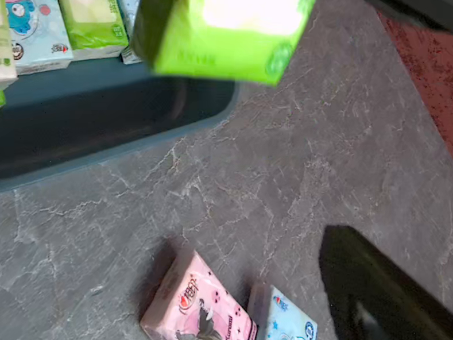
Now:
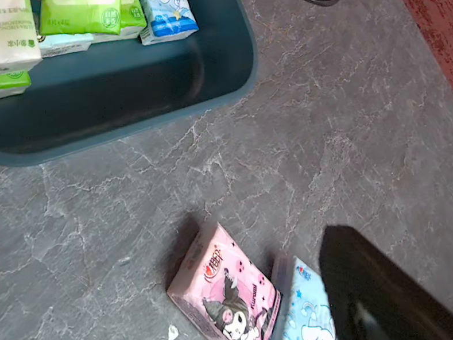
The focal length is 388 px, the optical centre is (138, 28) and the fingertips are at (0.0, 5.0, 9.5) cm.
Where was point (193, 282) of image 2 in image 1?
[166, 313]
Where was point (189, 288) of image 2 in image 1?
[162, 319]
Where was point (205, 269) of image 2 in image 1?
[180, 299]
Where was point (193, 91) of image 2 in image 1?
[174, 113]
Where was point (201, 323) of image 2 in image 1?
out of view
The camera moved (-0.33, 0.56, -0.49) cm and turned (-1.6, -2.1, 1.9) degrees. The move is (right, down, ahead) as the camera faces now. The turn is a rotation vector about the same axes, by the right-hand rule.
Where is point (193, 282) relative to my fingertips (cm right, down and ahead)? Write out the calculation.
In image 1: (166, 313)
Lens distortion: small, but non-square pixels can throw off triangulation
Estimated depth ≈ 25.6 cm
Right of the camera ≈ 3.6 cm
Down from the camera ≈ 15.7 cm
From the fingertips = (right, down, depth) - fingertips = (3.6, 15.7, 25.6) - (0.0, 5.0, 9.5) = (3.6, 10.7, 16.1) cm
Would the fingertips close on that exact spot? no
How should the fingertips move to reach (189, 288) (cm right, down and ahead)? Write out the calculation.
In image 1: (162, 319)
Lens distortion: small
With the camera's turn undone = (162, 319) rotated by (1.6, 2.1, -1.9) degrees = (185, 302)
Parallax in y = 302 - 288 = 14 px
Pixels from centre = 302 - 28 = 274 px
Depth = (focal length * move down - pixels from centre * move ahead) / parallax = (388 * 0.56 - 274 * (-0.49)) / 14 = (217.28 - (-134.26)) / 14 = 351.54 / 14 = 25.1 cm
Right of the camera ≈ 3.3 cm
Down from the camera ≈ 15.7 cm
From the fingertips = (right, down, depth) - fingertips = (3.3, 15.7, 25.1) - (0.0, 5.0, 9.5) = (3.3, 10.7, 15.6) cm
Would the fingertips close on that exact spot? no
